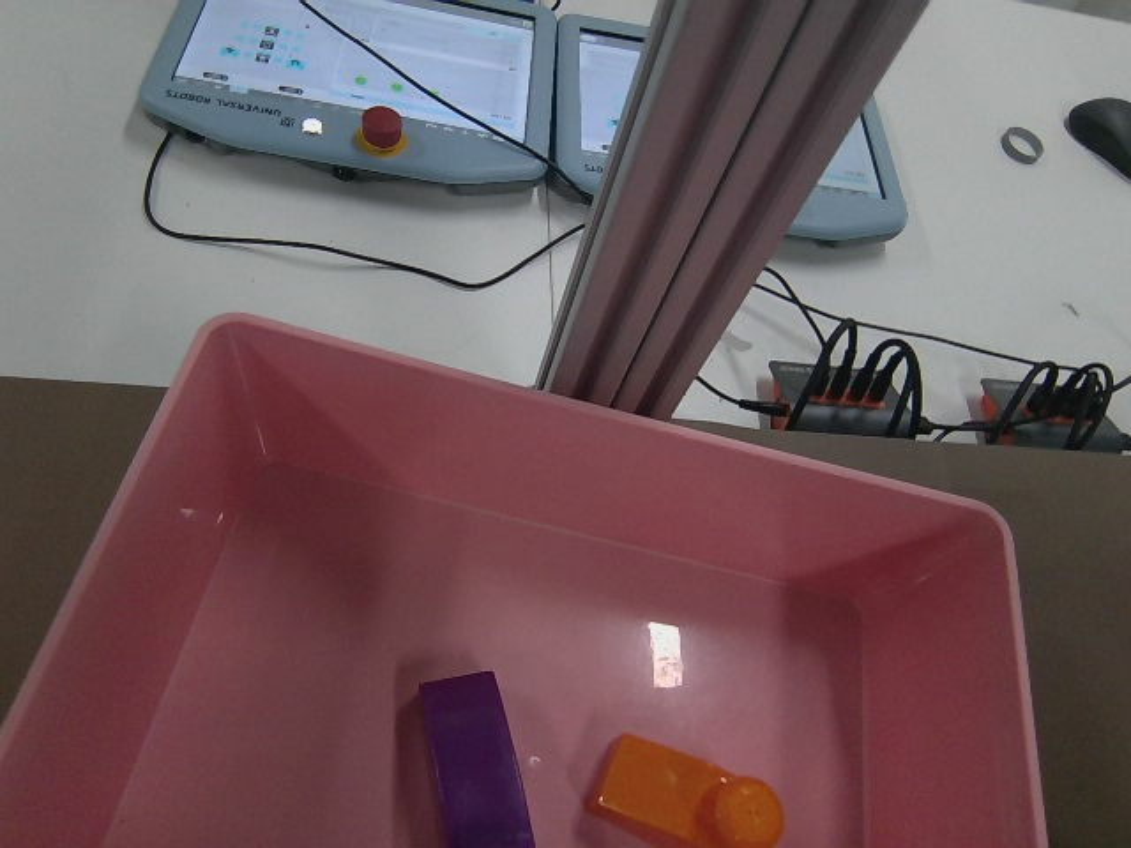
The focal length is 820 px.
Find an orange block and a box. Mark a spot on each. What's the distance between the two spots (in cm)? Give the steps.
Orange block: pixel (681, 802), depth ≈ 31.6 cm
Box: pixel (343, 525), depth ≈ 37.7 cm
Gap in the image plane ≈ 17.7 cm
Depth gap = 37.7 − 31.6 = 6.1 cm
Total distance = √(gap in the image plane² + depth gap²) = √(17.7² + 6.1²) = 18.7 cm
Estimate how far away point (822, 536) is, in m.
0.36
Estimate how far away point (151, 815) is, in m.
0.31
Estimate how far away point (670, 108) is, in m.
0.23
